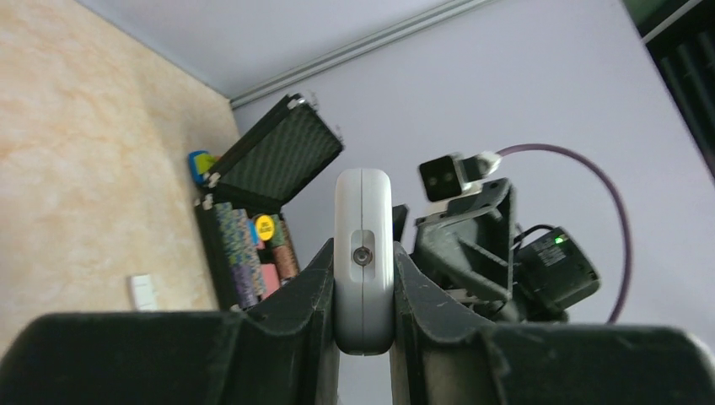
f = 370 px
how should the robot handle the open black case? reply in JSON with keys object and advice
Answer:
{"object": "open black case", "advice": "Close the lid gently before lifting and keep it level so the contents don't spill."}
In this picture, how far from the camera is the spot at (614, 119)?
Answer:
approximately 798 mm
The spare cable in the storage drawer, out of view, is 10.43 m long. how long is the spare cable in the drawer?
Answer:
The spare cable is 10.43 m long.
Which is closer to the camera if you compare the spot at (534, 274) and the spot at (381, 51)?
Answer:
the spot at (534, 274)
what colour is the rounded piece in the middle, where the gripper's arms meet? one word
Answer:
White
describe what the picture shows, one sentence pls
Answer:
A tilted wrist-camera view of black gripper arms with a white rounded piece between them, an open black case of colourful items on a beige marbled surface, and some black equipment with a cable against a pale wall.
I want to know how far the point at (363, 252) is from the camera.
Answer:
approximately 101 mm
